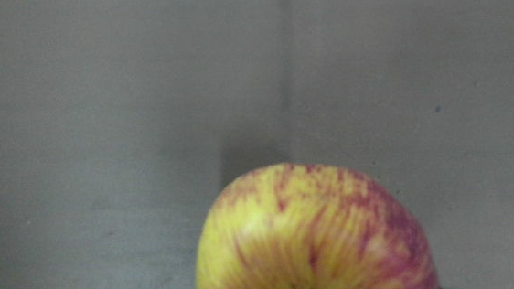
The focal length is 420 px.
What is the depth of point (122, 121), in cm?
16.3
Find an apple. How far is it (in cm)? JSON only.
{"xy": [311, 251], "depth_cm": 9.1}
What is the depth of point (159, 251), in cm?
16.1
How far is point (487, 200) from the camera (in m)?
0.163
